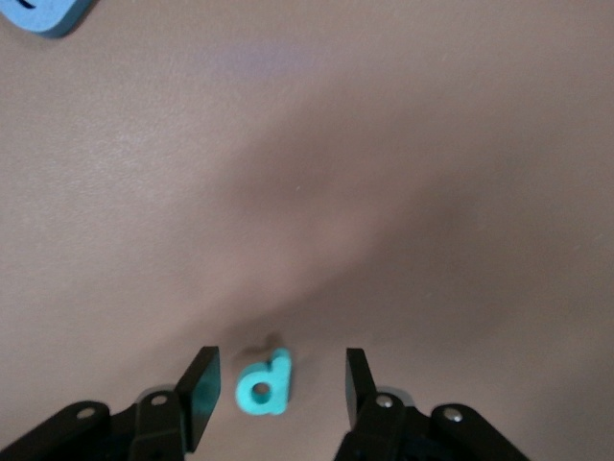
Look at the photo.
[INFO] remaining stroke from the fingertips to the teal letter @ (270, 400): 0.013m
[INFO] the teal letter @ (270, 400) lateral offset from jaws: Left: 0.008m
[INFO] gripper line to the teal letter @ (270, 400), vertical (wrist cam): Down: 0.024m
